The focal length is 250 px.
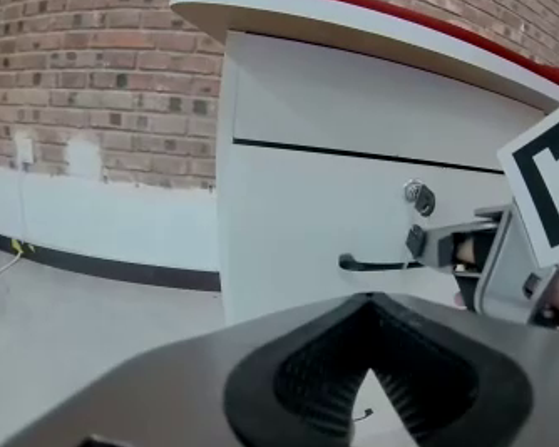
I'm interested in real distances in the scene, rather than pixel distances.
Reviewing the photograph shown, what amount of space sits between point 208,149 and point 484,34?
1005 mm

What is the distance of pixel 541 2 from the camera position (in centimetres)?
38.7

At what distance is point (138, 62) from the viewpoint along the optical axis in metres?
0.641

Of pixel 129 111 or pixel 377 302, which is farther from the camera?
pixel 129 111

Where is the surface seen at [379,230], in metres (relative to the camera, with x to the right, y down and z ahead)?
(0.088, 0.008, 0.217)

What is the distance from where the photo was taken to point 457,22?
0.506 meters

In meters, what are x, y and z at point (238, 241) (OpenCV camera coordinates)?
(-0.034, 0.016, 0.223)

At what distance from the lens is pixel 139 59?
636 mm

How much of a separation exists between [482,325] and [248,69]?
196 mm

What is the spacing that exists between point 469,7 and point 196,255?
1.245 m

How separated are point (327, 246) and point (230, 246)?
0.082m

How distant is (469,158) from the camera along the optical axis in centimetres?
18.8

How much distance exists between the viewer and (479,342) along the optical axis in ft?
0.189

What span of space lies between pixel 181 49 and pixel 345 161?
691mm

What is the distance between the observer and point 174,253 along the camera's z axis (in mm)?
888

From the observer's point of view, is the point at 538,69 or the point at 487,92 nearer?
the point at 538,69

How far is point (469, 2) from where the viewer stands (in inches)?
18.25

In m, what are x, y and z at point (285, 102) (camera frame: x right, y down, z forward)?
(0.001, -0.087, 0.174)

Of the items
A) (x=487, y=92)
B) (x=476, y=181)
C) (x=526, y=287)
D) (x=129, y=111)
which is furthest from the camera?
(x=129, y=111)

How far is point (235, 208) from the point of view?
0.694 ft

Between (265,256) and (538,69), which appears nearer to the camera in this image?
(538,69)

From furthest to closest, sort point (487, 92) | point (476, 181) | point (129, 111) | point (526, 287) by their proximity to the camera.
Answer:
point (129, 111) > point (476, 181) > point (487, 92) > point (526, 287)

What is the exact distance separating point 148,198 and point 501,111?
3.040 feet
